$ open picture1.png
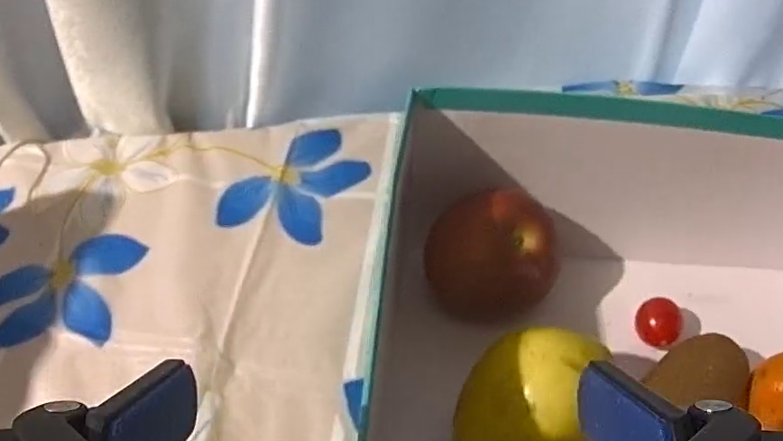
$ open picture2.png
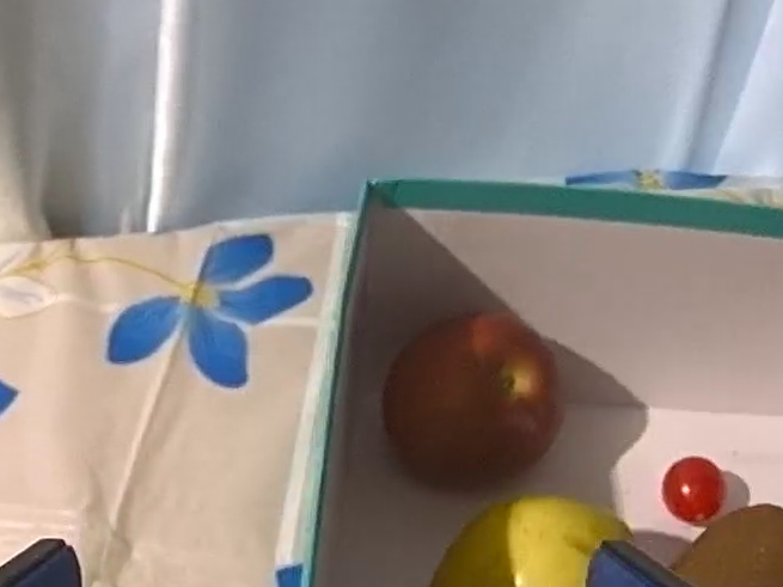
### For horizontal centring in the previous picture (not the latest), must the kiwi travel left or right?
Left

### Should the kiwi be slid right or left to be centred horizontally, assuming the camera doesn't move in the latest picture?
Left

